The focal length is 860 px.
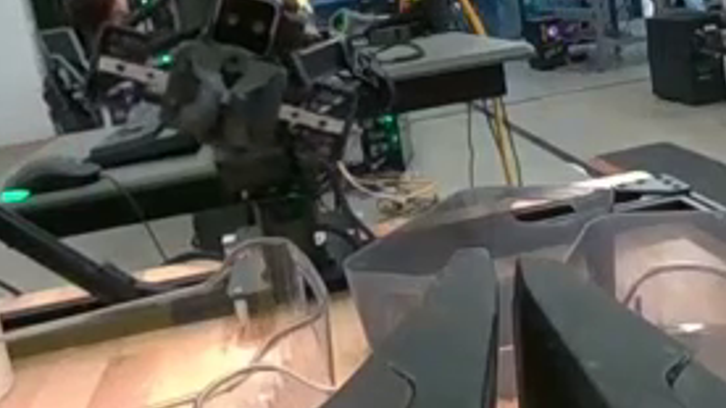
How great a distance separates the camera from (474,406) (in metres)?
0.065

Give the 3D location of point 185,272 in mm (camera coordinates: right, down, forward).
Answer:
(-173, 66, 865)

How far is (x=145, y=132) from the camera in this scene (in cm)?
125.3

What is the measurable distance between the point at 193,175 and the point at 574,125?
3.820m

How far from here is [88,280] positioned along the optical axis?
779 mm

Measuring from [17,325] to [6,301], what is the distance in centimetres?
7.9

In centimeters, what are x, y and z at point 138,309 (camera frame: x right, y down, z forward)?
(-19.4, 9.0, 77.1)

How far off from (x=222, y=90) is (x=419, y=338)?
506mm

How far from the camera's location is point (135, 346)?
2.453ft

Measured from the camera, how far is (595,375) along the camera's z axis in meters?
0.072

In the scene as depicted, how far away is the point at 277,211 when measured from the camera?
783mm

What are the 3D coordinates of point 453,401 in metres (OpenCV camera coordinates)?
(0.007, 0.015, 0.068)

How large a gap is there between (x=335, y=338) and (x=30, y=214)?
1.860ft

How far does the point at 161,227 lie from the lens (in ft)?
3.729

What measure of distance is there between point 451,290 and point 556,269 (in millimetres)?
14

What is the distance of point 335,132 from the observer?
0.630 metres

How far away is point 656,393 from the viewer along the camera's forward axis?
68 mm
